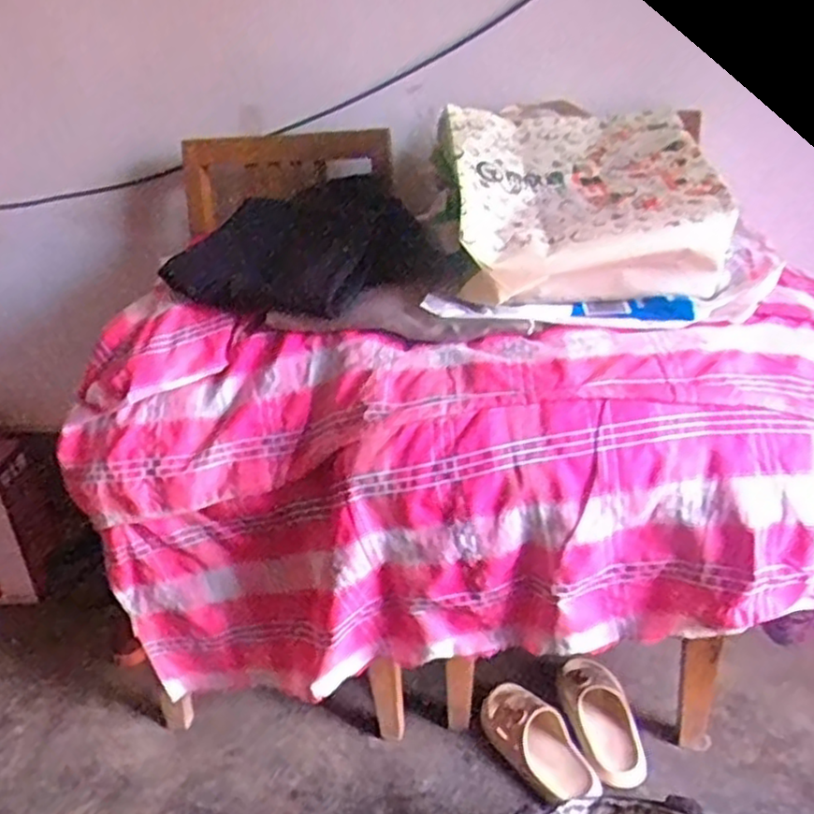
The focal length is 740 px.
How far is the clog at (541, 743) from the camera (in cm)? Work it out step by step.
Edge pixels: (496, 686), (596, 796)
Physical size ≈ 22.4 cm
Apparent size = √((596 − 496)² + (796 − 686)²) = 149 px
Distance from the camera = focal length × physical size ÷ apparent size = 740 × 22.4 ÷ 149 = 111.2 cm
